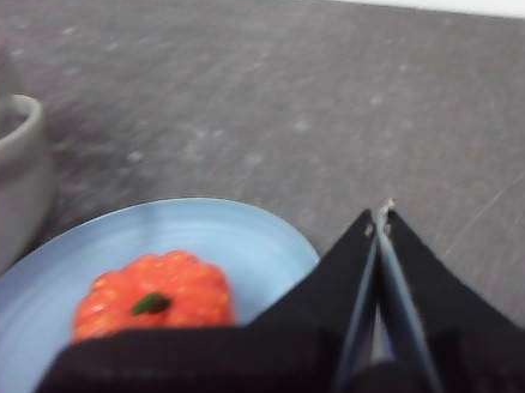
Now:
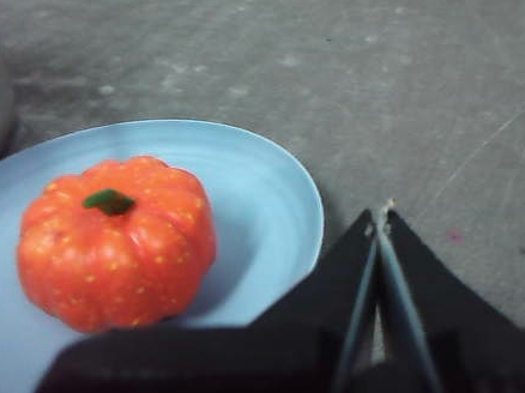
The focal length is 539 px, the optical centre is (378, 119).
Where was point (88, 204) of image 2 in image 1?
[135, 311]
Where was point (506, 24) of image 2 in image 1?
[502, 85]
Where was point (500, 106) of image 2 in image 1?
[492, 176]
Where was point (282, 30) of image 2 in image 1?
[294, 90]
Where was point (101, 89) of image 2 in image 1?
[129, 156]
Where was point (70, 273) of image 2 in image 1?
hidden
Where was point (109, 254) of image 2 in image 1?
hidden
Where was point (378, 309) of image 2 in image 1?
on the gripper
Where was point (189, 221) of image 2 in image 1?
[216, 315]
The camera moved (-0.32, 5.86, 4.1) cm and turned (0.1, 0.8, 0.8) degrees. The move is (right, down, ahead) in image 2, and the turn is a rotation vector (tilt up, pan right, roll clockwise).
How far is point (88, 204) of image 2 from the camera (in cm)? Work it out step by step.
Match in image 1: (135, 311)
Lens distortion: small
Corrected for the turn = (135, 311) rotated by (-0.1, -0.8, -0.8) degrees = (128, 317)
Shift in y = 317 - 204 = 113 px
Pixels from centre = 317 - 119 = 198 px
Depth = (focal length × move down - pixels from centre × move ahead) / shift = (539 × 5.86 - 198 × 4.1) / 113 = (3158.54 - 811.8) / 113 = 2346.74 / 113 = 20.8 cm
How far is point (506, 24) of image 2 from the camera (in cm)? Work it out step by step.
Match in image 1: (502, 85)
Lens distortion: small
Corrected for the turn = (502, 85) rotated by (-0.1, -0.8, -0.8) degrees = (494, 84)
Shift in y = 84 - 24 = 60 px
Pixels from centre = 84 - 119 = -35 px
Depth = (focal length × move down - pixels from centre × move ahead) / shift = (539 × 5.86 - (-35) × 4.1) / 60 = (3158.54 - (-143.5)) / 60 = 3302.04 / 60 = 55.0 cm
